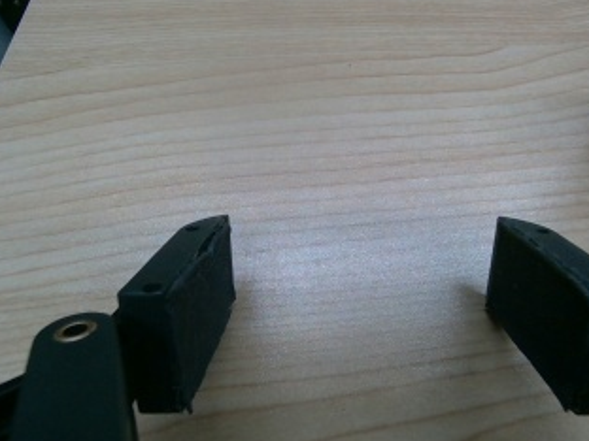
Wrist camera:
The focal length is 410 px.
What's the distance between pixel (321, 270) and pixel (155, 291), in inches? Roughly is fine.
2 inches.

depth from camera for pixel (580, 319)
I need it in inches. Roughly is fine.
2 inches.

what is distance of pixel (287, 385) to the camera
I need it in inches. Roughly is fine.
4 inches.

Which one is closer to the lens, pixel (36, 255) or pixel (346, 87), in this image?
Pixel (36, 255).

